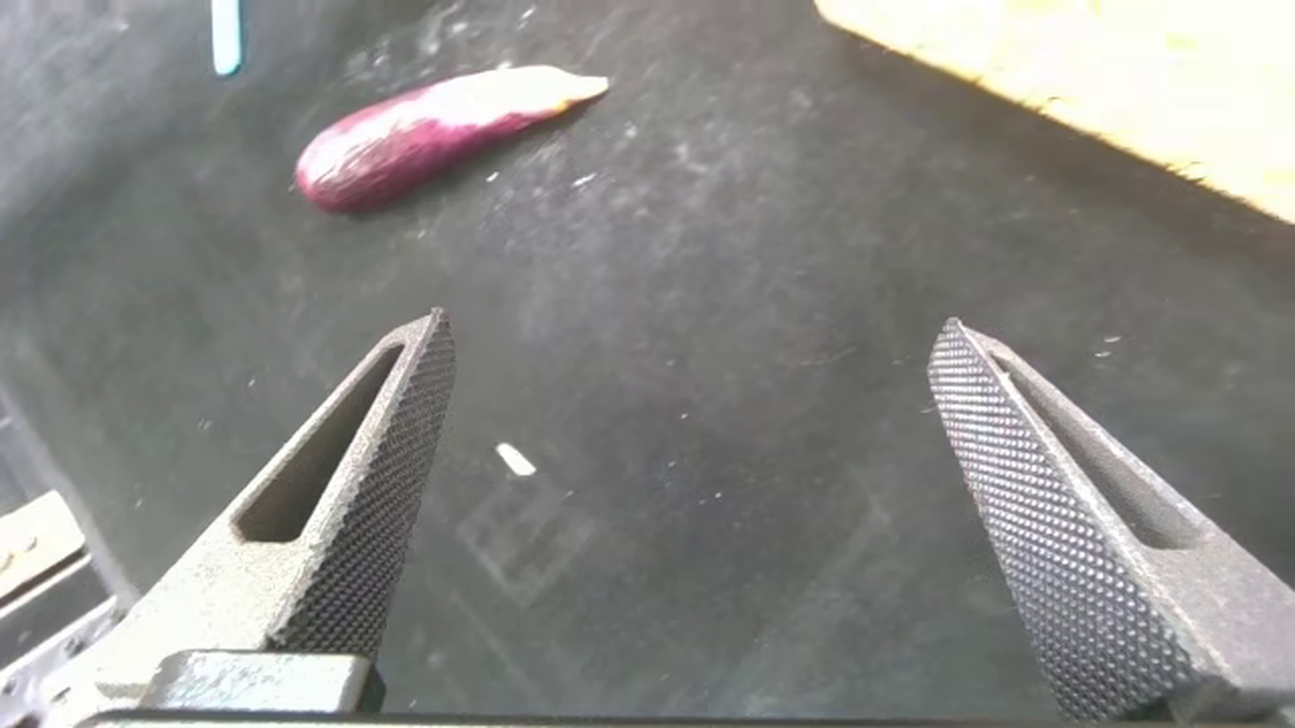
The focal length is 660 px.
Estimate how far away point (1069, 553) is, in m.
0.091
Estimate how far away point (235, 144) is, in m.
0.423
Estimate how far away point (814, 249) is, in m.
0.300
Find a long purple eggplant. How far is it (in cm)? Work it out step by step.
Pixel: (371, 158)
Edge pixels: (303, 191), (552, 67)
Apparent span = √((552 - 303)² + (191 - 67)²) = 278 px
Actual span ≈ 15.1 cm
Depth = focal length · actual span / apparent span = 660 · 15.1 / 278 = 35.8 cm
